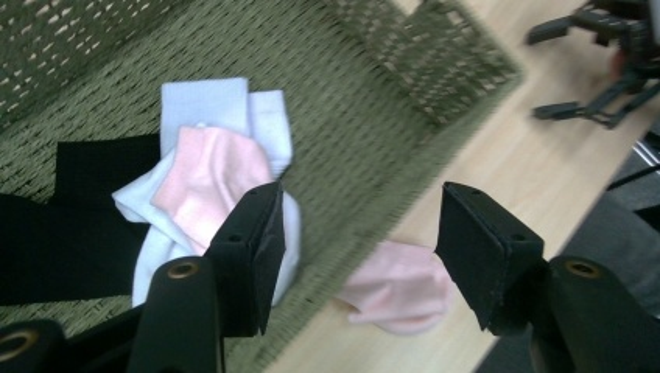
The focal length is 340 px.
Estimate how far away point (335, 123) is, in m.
0.312
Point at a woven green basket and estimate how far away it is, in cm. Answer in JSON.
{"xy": [393, 80], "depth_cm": 33.0}
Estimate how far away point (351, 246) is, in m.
0.218
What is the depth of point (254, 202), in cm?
9.0
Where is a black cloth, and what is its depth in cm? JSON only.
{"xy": [69, 240], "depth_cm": 24.0}
